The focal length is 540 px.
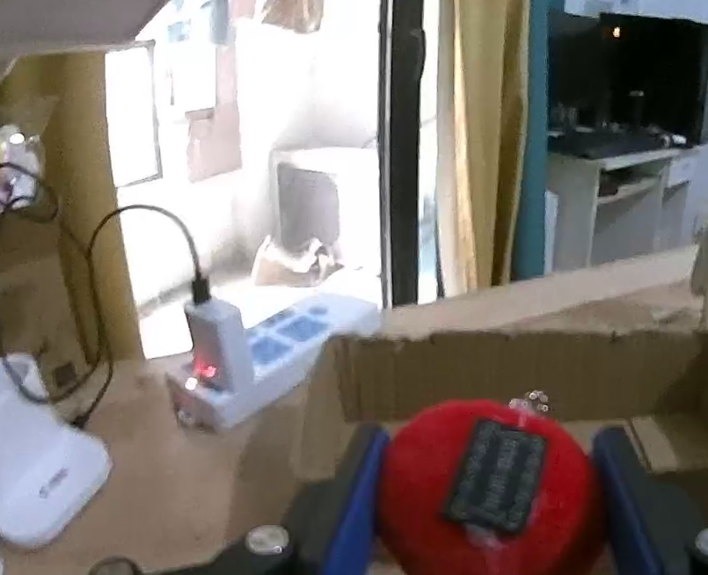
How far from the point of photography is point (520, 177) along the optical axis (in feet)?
3.589

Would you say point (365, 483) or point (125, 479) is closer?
point (365, 483)

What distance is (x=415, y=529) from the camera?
0.095 m

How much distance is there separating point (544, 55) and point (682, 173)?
0.909m

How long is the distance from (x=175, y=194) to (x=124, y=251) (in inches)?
76.53

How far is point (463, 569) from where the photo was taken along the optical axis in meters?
0.089

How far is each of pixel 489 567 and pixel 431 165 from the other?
132.7 centimetres

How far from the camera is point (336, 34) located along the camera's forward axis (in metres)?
1.519

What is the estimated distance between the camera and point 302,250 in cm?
256.3

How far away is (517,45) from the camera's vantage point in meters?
0.976

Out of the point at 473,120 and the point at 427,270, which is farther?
the point at 427,270

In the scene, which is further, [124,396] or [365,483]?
[124,396]

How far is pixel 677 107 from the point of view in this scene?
1.535 m

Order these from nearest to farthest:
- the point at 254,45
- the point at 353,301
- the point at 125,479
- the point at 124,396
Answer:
the point at 125,479 < the point at 124,396 < the point at 353,301 < the point at 254,45

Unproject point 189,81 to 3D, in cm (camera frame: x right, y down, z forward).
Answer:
(-76.9, -89.7, 220.9)

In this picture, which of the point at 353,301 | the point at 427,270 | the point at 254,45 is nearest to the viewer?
the point at 353,301

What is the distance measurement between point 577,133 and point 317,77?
3.635 ft

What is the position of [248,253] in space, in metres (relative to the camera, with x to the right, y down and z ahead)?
(-0.535, -0.169, 2.681)

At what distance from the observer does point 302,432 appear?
25.7 cm

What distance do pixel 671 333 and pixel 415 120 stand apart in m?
1.057

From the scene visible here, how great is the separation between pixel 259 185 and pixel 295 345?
225.6 centimetres

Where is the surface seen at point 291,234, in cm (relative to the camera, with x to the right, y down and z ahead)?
(-30.6, -25.4, 259.5)

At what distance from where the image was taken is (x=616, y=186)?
52.17 inches
